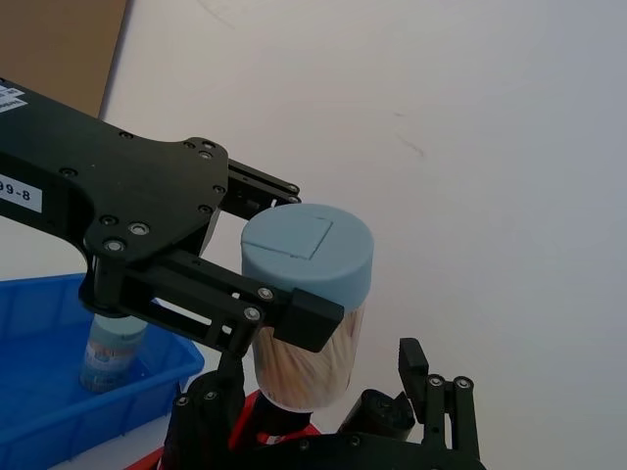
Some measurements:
Operator: depth of the surface at (120, 156)
(in millimetres) Answer in JSON.
Robot: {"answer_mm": 151}
Operator: depth of the surface at (273, 377)
(in millimetres) Answer in JSON.
Robot: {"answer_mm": 150}
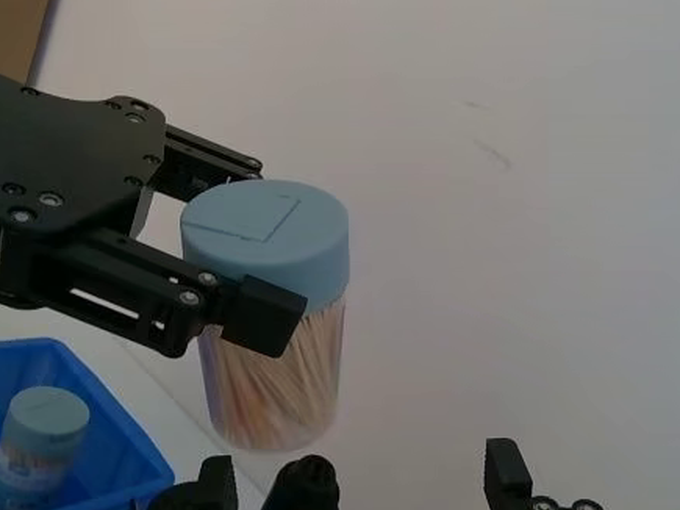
Operator: depth of the surface at (588, 183)
(in millimetres) Answer in JSON.
Robot: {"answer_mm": 390}
Operator: depth of the surface at (263, 384)
(in millimetres) Answer in JSON.
Robot: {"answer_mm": 184}
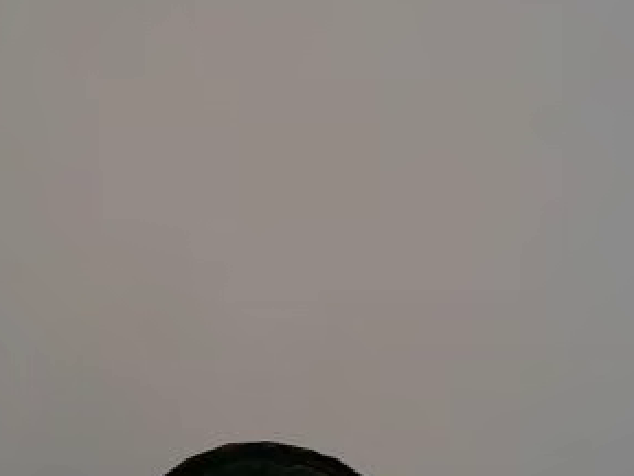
Operator: depth of the surface at (584, 137)
(in millimetres) Answer in JSON.
Robot: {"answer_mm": 416}
Operator: depth of the surface at (141, 115)
(in millimetres) Answer in JSON.
Robot: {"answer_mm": 393}
